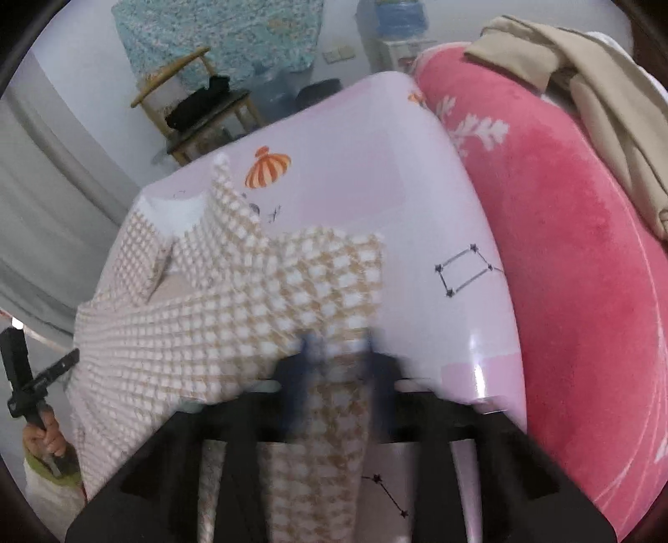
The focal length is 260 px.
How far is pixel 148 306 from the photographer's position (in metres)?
0.20

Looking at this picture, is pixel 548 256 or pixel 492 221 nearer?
pixel 548 256

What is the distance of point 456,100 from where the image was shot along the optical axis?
0.18m

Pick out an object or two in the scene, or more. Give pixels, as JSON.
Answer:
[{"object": "pink blanket", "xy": [563, 250]}]

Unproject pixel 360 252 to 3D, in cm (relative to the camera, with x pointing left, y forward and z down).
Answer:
(-1.1, 14.4, -1.2)

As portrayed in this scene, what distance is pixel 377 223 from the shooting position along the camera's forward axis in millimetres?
160

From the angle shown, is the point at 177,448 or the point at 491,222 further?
the point at 491,222

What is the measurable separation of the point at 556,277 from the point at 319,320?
0.13 meters

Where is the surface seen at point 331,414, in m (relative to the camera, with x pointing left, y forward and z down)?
(0.004, 0.106, 0.065)

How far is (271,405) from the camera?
0.07 metres

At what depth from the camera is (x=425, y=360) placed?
0.11 meters

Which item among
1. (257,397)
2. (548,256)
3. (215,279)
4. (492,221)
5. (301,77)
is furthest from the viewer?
(301,77)

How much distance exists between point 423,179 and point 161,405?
257mm

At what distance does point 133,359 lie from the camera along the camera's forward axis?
169 mm

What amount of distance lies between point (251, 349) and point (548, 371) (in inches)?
6.24

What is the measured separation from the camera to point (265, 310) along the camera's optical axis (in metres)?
0.14

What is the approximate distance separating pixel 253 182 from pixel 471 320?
245 millimetres

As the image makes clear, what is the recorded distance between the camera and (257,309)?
143mm
